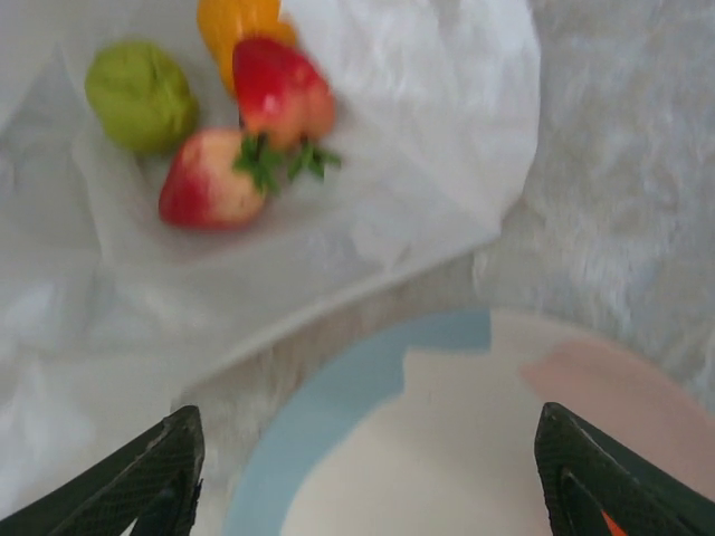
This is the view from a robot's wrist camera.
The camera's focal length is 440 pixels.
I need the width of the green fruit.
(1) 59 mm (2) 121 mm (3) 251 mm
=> 1
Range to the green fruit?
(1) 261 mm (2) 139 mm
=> 1
